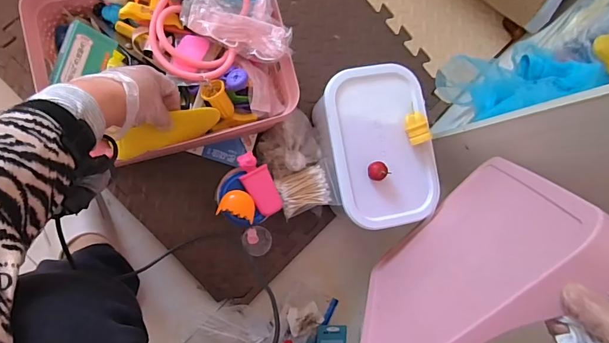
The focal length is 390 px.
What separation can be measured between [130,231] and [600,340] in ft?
2.05

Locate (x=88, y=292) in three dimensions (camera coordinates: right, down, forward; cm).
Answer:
(-16.6, 9.3, 27.6)

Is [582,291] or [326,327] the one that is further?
[326,327]

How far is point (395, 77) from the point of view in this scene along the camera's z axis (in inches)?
25.73

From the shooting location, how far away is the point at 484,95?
0.67 meters

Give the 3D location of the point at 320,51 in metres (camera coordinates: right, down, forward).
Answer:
(0.025, -0.227, 0.759)

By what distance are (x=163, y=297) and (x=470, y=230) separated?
0.51 metres

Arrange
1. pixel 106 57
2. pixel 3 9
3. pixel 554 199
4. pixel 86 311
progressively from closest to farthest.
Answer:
1. pixel 86 311
2. pixel 554 199
3. pixel 106 57
4. pixel 3 9

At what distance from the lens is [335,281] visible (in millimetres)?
773

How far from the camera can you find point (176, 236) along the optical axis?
0.65m

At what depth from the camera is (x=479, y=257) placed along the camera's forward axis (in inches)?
17.88

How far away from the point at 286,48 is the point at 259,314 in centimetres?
45.9

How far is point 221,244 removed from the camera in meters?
0.67

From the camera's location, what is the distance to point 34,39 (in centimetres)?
50.7

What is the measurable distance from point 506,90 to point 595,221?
1.259ft

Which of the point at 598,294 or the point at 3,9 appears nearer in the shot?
the point at 598,294

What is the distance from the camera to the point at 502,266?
1.300 ft

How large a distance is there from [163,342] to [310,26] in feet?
2.10

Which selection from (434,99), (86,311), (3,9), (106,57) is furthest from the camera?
(434,99)

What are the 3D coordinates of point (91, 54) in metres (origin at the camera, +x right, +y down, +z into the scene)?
(-0.304, -0.167, 0.526)

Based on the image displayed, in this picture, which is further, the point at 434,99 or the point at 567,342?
the point at 434,99

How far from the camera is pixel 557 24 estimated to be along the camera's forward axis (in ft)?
2.56

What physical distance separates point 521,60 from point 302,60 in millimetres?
375
